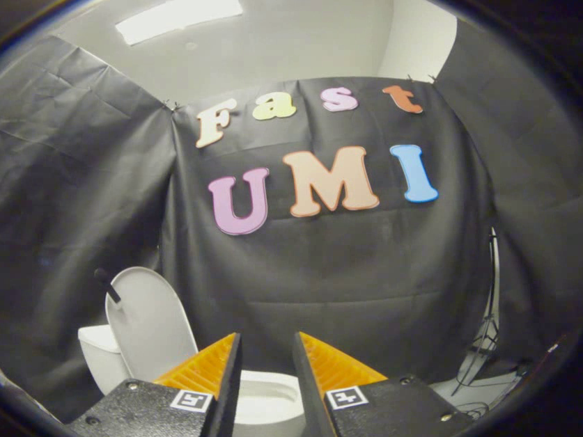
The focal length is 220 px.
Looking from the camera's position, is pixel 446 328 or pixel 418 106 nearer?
pixel 446 328

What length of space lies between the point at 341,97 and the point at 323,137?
349 mm

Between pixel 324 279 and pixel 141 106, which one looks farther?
pixel 141 106

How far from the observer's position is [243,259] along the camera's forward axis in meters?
0.75

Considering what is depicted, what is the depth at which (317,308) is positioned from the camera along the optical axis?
2.155 feet

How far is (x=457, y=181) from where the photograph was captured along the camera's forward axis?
2.360 feet

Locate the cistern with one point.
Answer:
[98, 357]

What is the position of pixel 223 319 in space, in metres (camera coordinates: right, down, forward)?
(-0.232, 0.402, 0.679)

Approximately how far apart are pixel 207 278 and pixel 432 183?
0.96 metres

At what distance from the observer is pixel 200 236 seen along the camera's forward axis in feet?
2.65

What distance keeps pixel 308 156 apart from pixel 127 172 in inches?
32.50

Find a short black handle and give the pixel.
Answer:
(106, 284)

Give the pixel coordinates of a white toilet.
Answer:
(270, 423)

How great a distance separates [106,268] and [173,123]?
1031mm

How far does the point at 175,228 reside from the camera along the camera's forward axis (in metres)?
0.83

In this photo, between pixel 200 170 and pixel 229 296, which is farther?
pixel 200 170

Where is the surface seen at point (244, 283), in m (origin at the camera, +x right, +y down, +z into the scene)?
(-0.156, 0.252, 0.718)

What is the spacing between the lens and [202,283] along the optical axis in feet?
2.42

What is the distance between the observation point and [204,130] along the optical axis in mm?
1021

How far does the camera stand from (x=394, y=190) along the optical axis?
771 millimetres
